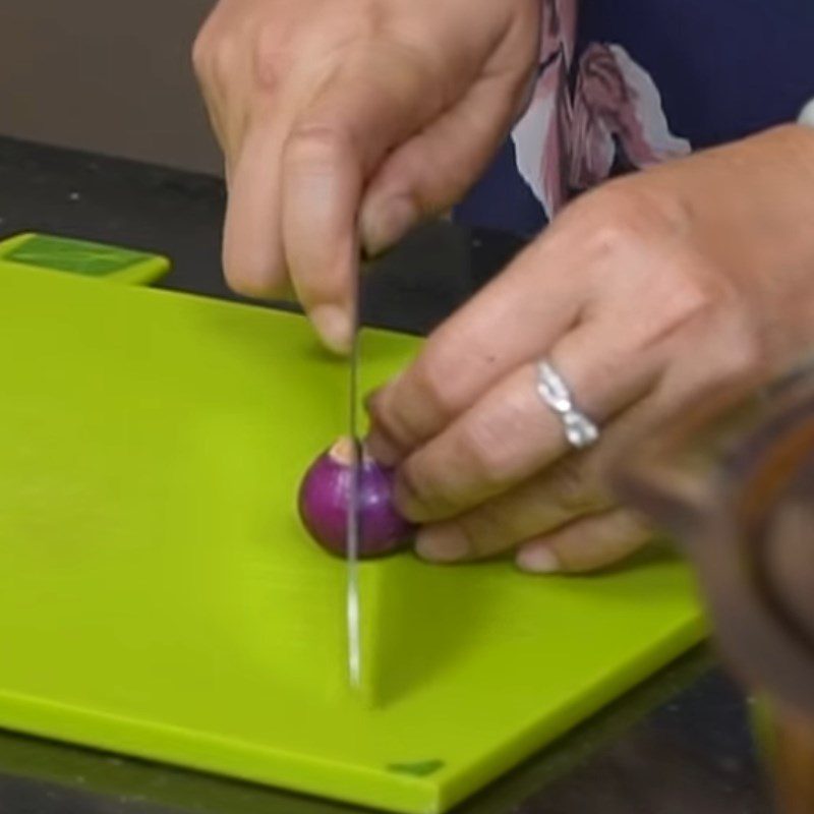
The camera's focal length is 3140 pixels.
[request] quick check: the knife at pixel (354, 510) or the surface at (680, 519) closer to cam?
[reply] Looks like the surface at (680, 519).
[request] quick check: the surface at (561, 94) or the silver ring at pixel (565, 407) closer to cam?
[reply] Looks like the silver ring at pixel (565, 407).
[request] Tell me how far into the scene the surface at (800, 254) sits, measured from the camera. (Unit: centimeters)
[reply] The surface at (800, 254) sits about 66.3 centimeters away.
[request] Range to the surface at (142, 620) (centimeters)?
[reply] 64.6 centimeters.
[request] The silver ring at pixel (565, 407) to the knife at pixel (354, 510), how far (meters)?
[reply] My estimate is 0.053 meters.
